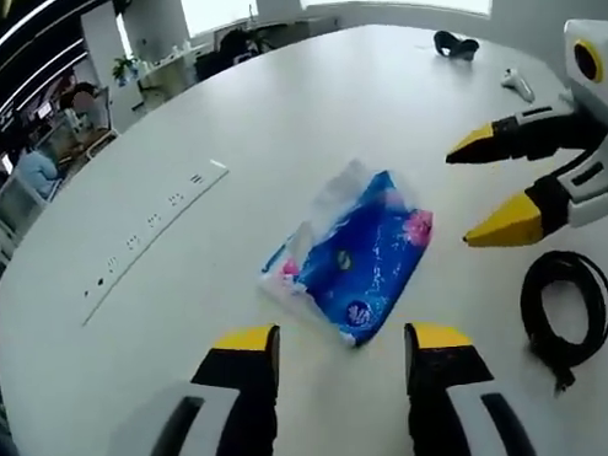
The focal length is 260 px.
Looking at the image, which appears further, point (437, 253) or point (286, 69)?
point (286, 69)

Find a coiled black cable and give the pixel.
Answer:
(566,301)

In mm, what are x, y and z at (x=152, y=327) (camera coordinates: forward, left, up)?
(206, 147, -95)

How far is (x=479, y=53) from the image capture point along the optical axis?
0.644 m

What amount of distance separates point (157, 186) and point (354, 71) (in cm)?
49.9

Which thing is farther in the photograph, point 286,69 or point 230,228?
point 286,69

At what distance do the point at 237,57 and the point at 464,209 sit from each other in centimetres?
237.2

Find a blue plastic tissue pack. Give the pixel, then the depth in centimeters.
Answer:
(351, 258), 19.8 centimeters

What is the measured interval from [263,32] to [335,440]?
2645 millimetres

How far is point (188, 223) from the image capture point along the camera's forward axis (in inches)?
11.35

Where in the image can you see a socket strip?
(155, 228)

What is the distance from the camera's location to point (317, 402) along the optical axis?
148 millimetres

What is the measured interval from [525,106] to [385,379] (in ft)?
1.894

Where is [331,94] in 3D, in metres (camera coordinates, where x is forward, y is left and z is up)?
(0.456, -0.048, 0.260)

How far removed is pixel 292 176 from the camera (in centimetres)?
30.4

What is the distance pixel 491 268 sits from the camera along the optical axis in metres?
0.179

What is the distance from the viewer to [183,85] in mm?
2561

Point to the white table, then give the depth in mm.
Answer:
(284, 123), 400 mm

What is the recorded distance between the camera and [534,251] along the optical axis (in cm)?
17.4

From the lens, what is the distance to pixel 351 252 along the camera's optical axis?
199 mm

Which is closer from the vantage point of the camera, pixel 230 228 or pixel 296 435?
pixel 296 435
